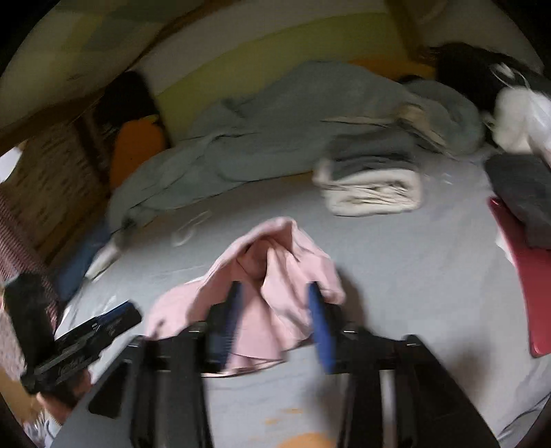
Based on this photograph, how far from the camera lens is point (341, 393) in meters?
0.132

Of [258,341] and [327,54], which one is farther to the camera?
[327,54]

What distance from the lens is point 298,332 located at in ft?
0.541

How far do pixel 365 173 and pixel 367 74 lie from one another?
485 millimetres

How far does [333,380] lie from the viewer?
0.144m

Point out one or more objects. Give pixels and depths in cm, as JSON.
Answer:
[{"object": "orange cushion", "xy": [136, 151], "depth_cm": 91.5}]

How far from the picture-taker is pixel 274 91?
0.735 metres

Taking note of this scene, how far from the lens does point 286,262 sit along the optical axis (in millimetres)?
175

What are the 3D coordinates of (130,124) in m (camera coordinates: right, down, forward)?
(-0.825, -0.614, 0.881)

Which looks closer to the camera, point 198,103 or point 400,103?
point 400,103

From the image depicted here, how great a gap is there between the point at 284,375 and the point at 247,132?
70.2 centimetres

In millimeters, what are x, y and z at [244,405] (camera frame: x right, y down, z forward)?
(-29, 165, 151)

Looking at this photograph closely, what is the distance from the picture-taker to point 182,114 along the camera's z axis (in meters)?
0.969

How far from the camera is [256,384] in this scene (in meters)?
0.167

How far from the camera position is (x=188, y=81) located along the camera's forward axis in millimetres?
853

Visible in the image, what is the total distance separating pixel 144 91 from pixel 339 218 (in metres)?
1.265

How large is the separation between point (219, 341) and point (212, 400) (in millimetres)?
162

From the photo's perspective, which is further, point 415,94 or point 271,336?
point 415,94
